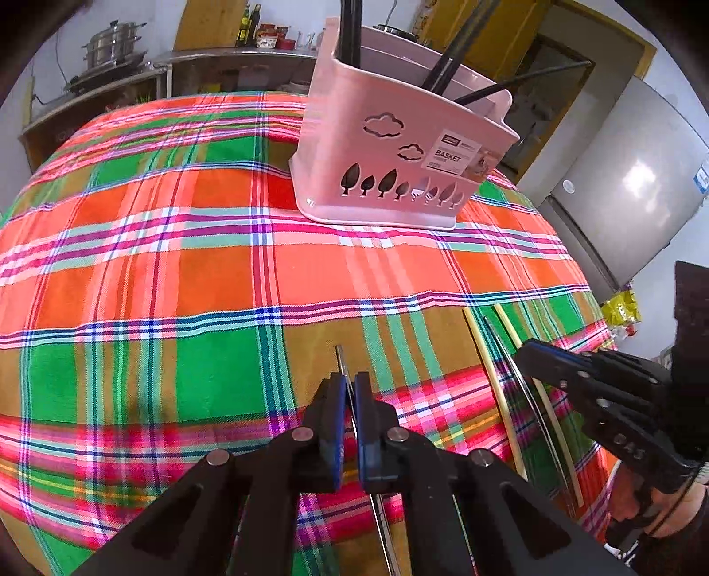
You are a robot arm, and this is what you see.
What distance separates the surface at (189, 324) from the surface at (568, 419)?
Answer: 27.2 centimeters
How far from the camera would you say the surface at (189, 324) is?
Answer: 11.9 centimeters
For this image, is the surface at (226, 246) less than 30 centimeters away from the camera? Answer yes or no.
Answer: yes
